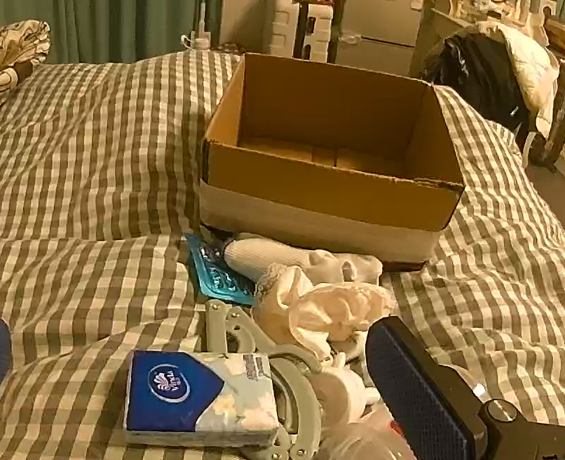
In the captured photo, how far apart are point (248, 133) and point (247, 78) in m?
0.07

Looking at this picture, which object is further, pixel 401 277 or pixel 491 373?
pixel 401 277

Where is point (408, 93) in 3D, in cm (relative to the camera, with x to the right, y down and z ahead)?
(14.9, -15.0, 46.3)

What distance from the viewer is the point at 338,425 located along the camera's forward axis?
0.23 m

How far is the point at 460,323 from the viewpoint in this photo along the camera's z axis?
318mm

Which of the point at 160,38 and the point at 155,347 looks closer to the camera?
the point at 155,347

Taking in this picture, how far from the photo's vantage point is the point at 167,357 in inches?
8.36

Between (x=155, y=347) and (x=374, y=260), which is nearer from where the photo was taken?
(x=155, y=347)

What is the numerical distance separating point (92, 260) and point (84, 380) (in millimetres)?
125

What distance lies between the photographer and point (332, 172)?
0.33 meters

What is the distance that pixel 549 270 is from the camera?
0.36 metres

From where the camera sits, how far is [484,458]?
67mm

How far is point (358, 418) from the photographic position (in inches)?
9.31

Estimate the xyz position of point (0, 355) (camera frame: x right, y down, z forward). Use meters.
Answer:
(-0.069, 0.034, 0.089)

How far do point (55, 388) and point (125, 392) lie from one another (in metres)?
0.04

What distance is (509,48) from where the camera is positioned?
114.9cm

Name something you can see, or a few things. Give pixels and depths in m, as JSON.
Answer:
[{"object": "blue blister pack", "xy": [221, 273], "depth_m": 0.328}, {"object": "blue tissue pack", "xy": [197, 399], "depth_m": 0.192}]

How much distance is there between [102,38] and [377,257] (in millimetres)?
2248
